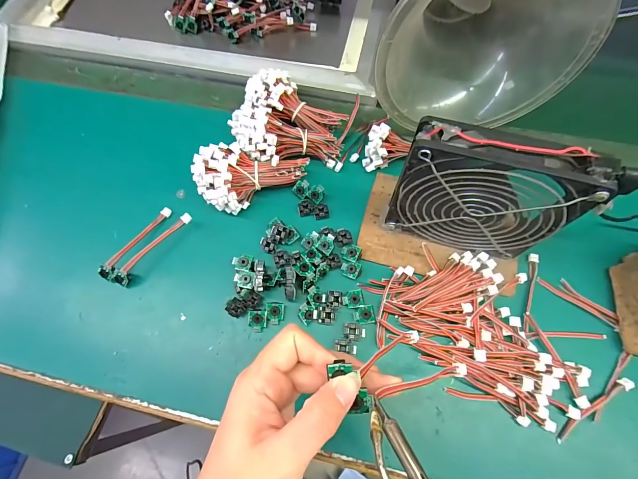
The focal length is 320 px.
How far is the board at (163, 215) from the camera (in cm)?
30.4
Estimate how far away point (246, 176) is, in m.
0.285
